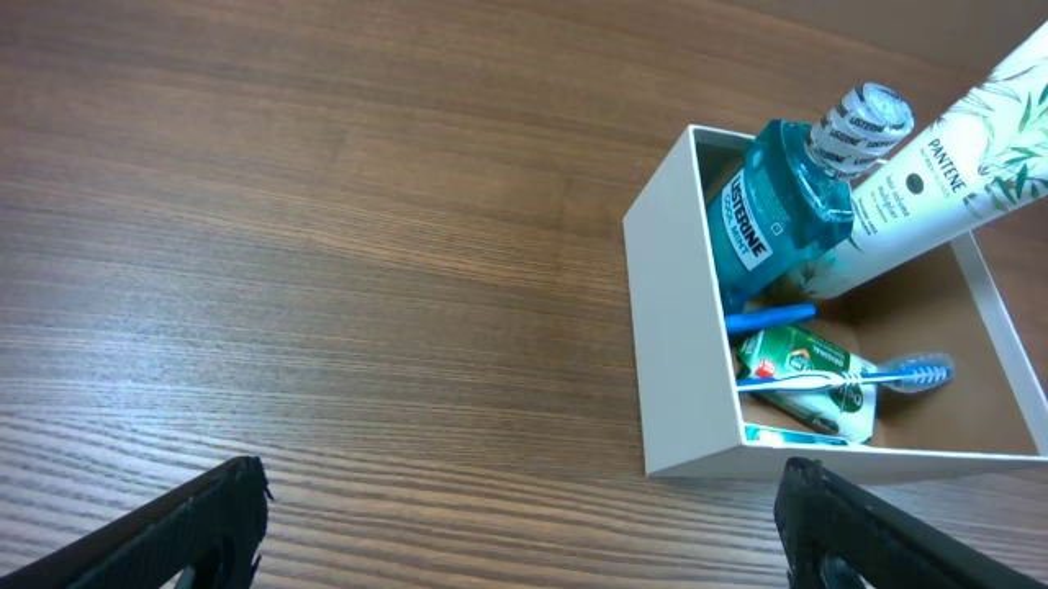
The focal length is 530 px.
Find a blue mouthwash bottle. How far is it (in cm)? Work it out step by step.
Location: (780, 215)
Endpoints: (745, 157), (850, 230)
Apparent span = √((850 − 745)² + (230 − 157)²) = 128 px
Actual span ≈ 6.6 cm
Distance = focal length × actual span / apparent span = 530 × 6.6 / 128 = 27.3 cm
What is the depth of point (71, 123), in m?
0.34
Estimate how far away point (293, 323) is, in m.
0.31
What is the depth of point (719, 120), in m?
0.48
